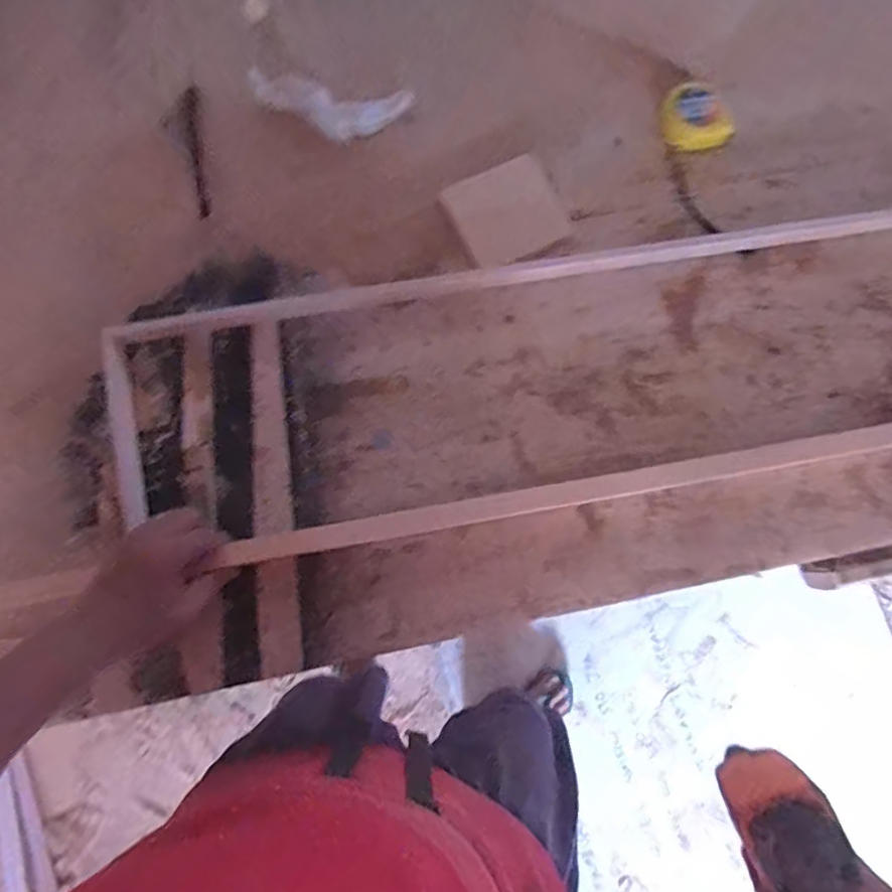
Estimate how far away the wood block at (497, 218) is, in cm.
62.6
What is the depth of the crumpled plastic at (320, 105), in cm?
63.3
